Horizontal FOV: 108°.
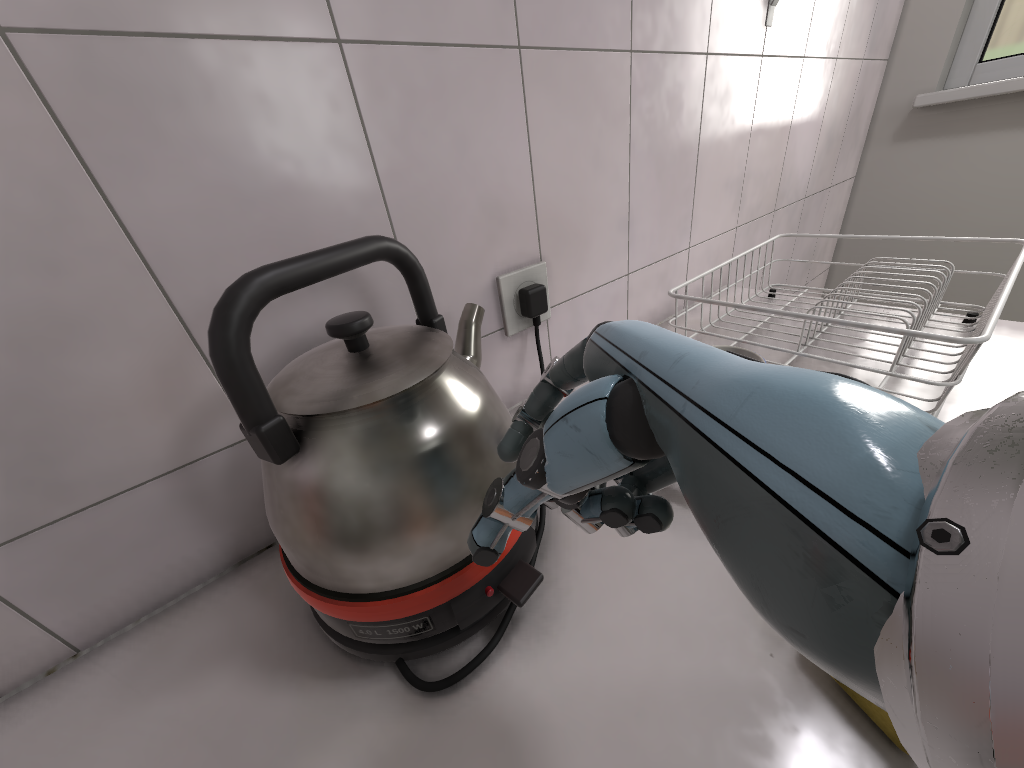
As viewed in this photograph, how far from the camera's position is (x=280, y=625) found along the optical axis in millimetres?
331

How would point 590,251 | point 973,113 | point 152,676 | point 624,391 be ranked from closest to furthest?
1. point 624,391
2. point 152,676
3. point 590,251
4. point 973,113

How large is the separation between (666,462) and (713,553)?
22.6 centimetres

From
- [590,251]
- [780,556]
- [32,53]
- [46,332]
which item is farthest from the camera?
[590,251]

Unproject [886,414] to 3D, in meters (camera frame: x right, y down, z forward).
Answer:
(0.056, 0.005, 0.056)

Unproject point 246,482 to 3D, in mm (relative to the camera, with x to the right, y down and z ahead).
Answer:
(-267, 99, 374)

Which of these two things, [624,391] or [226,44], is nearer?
[624,391]

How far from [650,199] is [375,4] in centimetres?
46.4

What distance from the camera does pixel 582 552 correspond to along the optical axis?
350 mm

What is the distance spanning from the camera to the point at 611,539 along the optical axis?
0.357m

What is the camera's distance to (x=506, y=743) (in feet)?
0.792

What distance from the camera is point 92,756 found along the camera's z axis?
0.267 metres

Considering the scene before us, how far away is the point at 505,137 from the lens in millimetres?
428

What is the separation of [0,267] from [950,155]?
188.9 cm

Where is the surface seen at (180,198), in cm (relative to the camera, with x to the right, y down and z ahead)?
(-25.1, -14.1, 28.2)

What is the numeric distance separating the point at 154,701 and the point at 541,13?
73.8cm

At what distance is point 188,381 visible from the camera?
32.0 centimetres

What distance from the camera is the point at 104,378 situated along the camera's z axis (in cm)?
28.7

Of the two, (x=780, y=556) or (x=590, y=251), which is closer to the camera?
(x=780, y=556)

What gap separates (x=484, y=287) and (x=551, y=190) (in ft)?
0.524

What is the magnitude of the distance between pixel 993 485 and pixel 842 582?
0.019 m

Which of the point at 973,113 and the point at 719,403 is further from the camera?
the point at 973,113

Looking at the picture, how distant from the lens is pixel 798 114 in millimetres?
850
